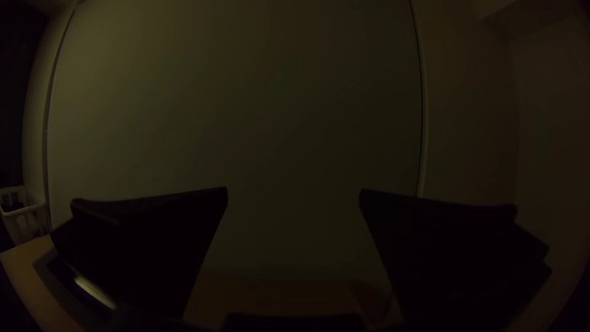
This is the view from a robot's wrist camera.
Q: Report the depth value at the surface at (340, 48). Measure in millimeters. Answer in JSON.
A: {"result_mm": 651}
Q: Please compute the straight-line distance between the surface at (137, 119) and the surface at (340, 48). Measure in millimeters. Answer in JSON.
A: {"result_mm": 746}
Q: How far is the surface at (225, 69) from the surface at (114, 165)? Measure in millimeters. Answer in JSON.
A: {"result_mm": 558}
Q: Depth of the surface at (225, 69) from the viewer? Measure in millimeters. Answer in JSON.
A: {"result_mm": 620}
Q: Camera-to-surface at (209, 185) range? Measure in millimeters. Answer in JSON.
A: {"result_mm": 606}
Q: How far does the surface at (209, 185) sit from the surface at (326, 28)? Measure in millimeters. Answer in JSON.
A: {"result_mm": 645}
